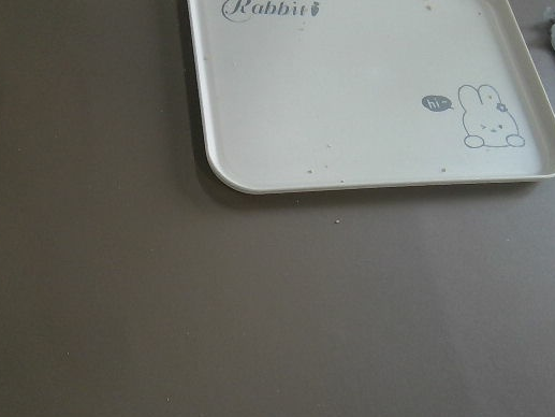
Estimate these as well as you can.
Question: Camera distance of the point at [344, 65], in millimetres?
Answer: 421

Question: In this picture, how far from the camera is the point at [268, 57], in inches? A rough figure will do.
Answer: 16

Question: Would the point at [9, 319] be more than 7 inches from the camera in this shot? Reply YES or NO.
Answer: YES.

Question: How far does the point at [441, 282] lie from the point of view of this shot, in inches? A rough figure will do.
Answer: 14

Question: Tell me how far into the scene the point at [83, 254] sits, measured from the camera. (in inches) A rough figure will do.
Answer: 12

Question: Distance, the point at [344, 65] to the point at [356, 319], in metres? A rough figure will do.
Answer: 0.21

